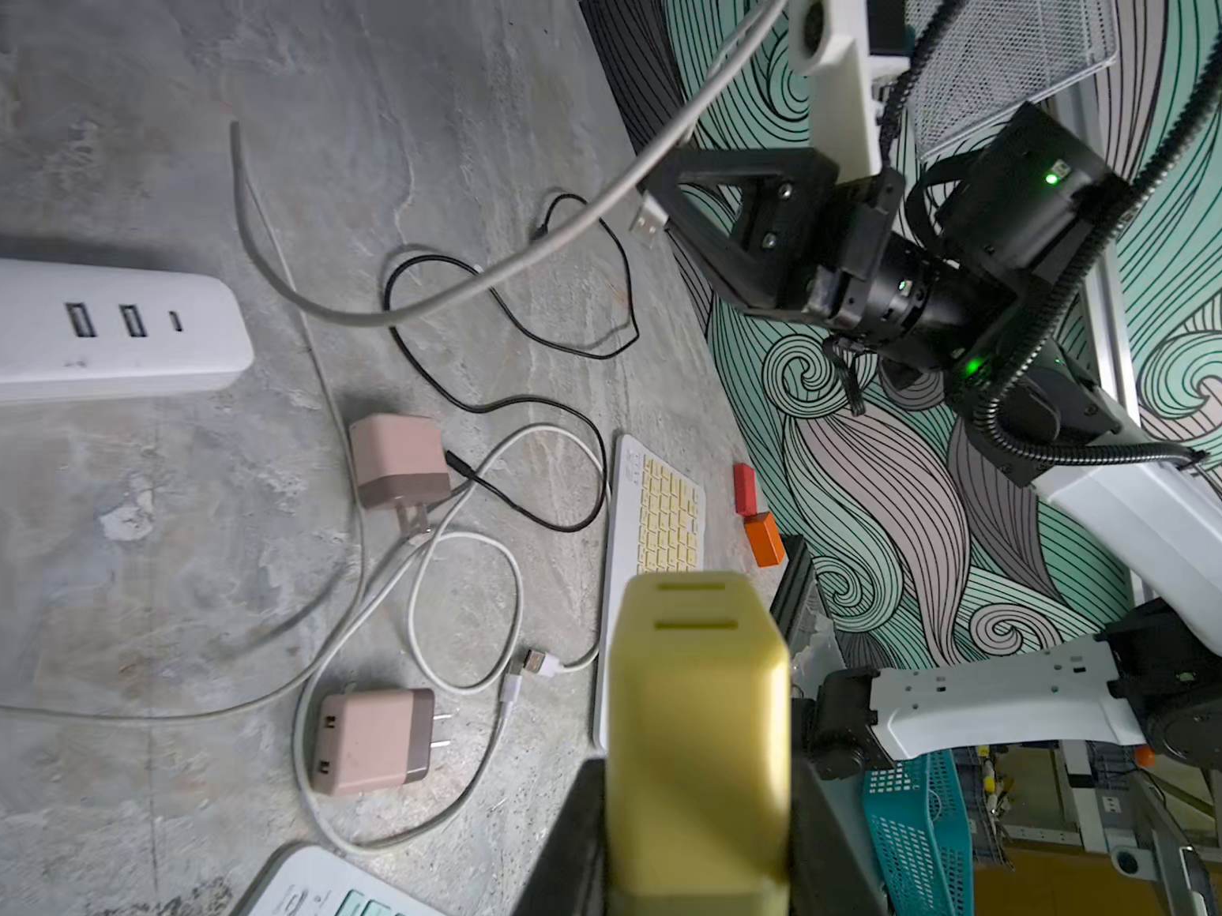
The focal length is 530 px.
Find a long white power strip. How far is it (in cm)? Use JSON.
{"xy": [107, 333], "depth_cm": 20.0}
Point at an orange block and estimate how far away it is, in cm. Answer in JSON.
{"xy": [760, 524], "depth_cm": 65.6}
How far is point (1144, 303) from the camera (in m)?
0.55
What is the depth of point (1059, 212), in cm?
25.5
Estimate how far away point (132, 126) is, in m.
0.24
